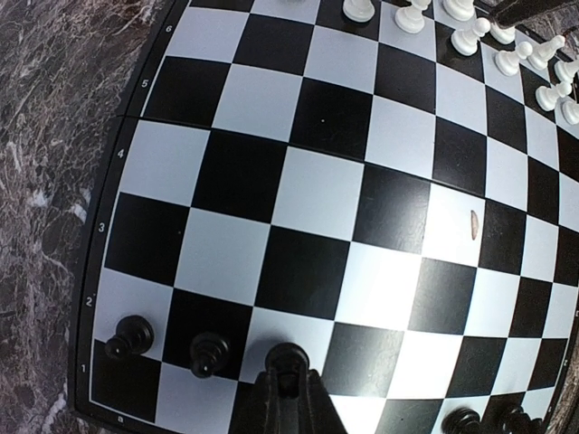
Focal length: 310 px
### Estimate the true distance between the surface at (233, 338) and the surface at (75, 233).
91 mm.

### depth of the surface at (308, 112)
122 mm.

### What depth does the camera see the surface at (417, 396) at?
113 mm.

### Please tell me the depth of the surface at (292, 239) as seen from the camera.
117 mm.

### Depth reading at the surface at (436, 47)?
130 mm.

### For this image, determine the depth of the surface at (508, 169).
127 mm.

